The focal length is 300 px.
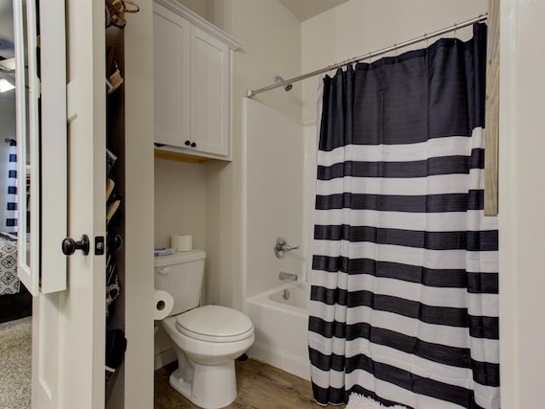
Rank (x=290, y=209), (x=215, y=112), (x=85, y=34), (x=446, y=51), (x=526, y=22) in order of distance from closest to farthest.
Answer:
(x=526, y=22)
(x=85, y=34)
(x=446, y=51)
(x=215, y=112)
(x=290, y=209)

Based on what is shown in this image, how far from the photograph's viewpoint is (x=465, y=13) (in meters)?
2.06

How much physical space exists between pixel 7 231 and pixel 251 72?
3.90 meters

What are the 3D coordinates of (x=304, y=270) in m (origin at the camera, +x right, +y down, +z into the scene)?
(0.29, 0.60, 2.73)

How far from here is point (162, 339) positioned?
2051 mm

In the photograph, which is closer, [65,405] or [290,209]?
[65,405]

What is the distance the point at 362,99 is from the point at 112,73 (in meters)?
1.23

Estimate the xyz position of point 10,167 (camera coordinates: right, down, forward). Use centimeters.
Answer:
(-340, -49, 400)

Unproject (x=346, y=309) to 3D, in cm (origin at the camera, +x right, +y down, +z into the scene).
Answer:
(41, 58, 166)

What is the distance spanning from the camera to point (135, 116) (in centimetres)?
115

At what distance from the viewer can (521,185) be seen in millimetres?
326

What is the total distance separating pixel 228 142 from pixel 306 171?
36.0 inches

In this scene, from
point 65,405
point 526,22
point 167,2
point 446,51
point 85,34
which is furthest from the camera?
point 167,2

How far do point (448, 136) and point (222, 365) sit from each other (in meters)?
1.66

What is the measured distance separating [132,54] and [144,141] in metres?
0.32

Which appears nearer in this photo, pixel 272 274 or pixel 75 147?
pixel 75 147

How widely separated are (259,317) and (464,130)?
1.67m

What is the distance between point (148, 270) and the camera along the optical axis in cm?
119

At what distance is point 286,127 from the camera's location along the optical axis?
2601 mm

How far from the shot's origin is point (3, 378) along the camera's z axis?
1.84m

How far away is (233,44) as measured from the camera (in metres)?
2.15

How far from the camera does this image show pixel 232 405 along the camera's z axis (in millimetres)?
1639

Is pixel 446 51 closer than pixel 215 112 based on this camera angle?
Yes
